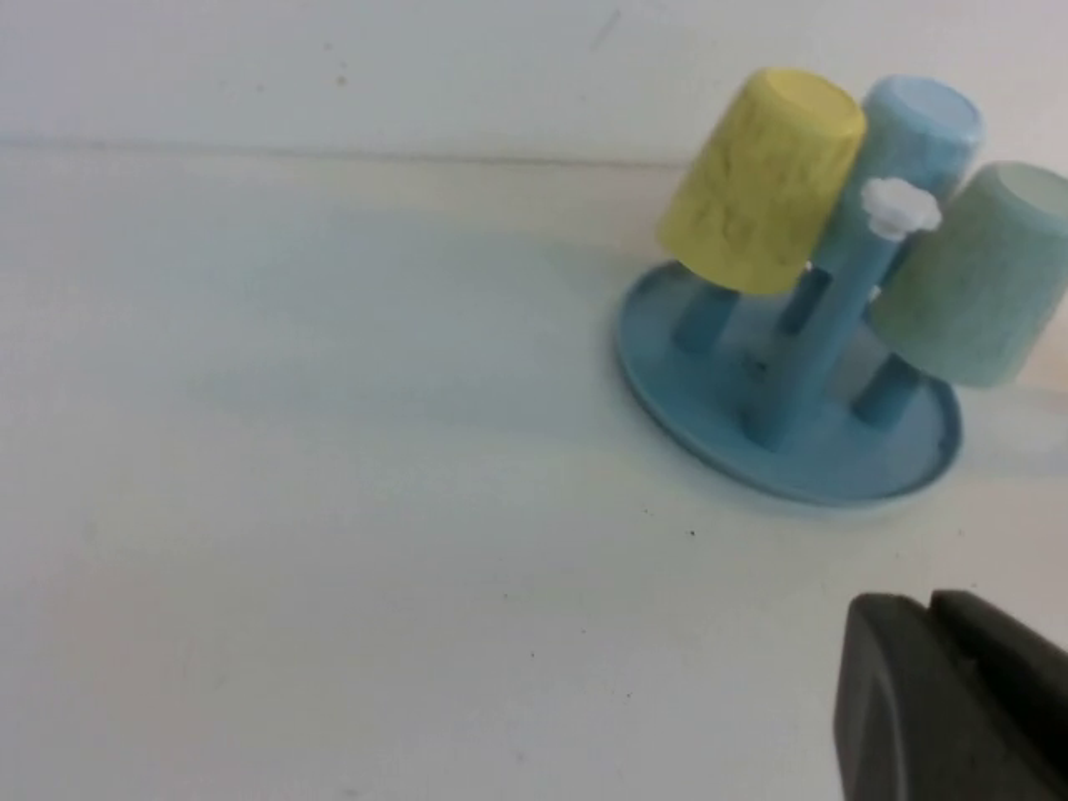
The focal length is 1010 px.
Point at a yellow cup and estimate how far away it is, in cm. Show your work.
Position in the image: (743, 221)
Edge pixels: (706, 145), (828, 214)
Size in pixels = √((828 − 706)² + (214 − 145)²) = 140 px
Real size ≈ 6.2 cm
Depth = focal length × real size / size in pixels = 1010 × 6.2 / 140 = 44.7 cm
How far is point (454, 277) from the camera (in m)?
0.54
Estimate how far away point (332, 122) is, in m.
0.56
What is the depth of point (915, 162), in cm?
45.2
